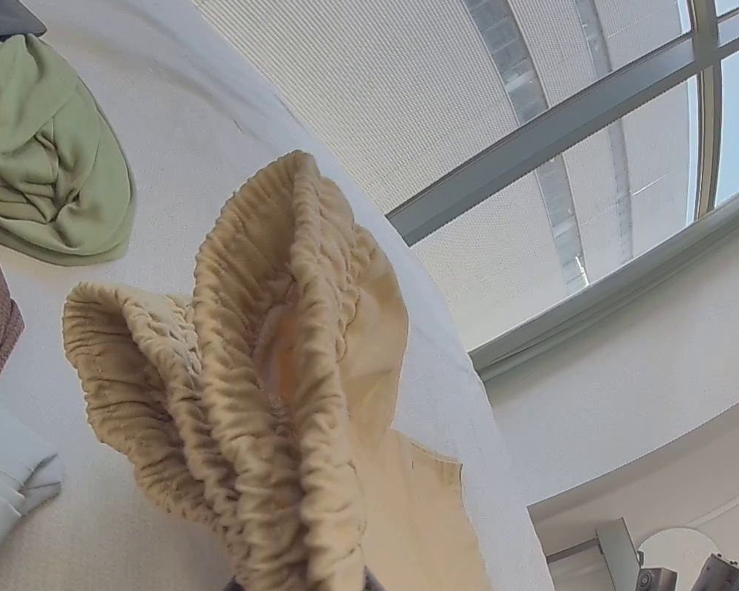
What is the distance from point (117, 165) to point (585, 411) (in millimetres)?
2195

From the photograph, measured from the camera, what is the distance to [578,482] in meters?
1.716

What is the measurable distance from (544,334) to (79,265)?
2.149 meters

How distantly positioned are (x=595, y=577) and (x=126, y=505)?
2.809 metres

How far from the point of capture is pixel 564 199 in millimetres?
1661

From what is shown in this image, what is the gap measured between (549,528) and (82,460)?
257.2 cm

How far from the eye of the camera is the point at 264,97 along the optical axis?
75.1 centimetres

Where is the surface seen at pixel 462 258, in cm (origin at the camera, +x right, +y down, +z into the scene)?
(41.5, -16.9, 174.4)

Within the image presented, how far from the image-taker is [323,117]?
121.7 centimetres

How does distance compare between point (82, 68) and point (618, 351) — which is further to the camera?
point (618, 351)

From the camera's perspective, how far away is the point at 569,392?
1927mm

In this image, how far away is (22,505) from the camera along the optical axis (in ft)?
0.249

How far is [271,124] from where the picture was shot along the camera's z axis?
668mm

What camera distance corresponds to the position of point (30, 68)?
0.130m

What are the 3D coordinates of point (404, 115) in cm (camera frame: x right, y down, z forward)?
(13.0, -61.5, 129.9)

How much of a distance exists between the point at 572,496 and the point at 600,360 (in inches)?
28.38

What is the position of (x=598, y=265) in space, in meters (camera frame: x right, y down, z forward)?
(1.256, -0.191, 2.025)

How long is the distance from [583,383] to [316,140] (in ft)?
5.784

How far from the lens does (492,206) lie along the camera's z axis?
158.6cm

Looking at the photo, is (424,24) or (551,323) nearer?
(424,24)

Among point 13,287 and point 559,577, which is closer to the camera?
point 13,287

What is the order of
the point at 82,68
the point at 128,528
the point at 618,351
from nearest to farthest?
the point at 128,528, the point at 82,68, the point at 618,351

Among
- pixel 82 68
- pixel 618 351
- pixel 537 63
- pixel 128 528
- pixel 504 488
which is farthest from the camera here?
pixel 618 351
